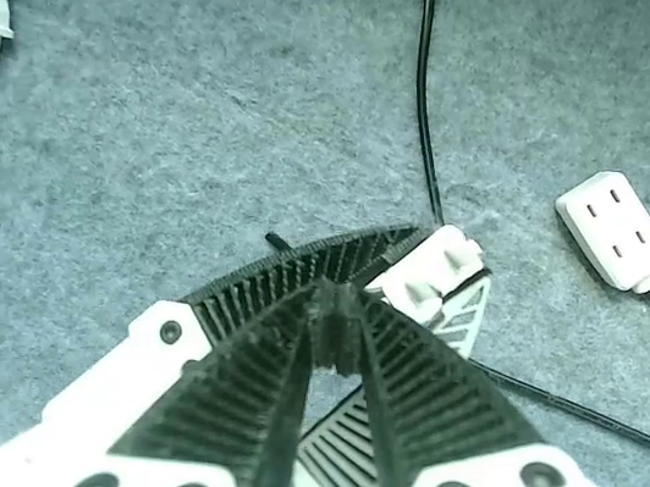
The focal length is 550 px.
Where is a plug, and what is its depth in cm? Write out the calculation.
Pixel: (604, 212)
Edge pixels: (587, 255), (649, 215)
Span in pixels = √((649 − 587)² + (255 − 215)²) = 74 px
Real span ≈ 3.2 cm
Depth = focal length × real span / span in pixels = 550 × 3.2 / 74 = 23.8 cm
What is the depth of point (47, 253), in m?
0.282
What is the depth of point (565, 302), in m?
0.266
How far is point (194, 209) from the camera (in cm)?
27.8
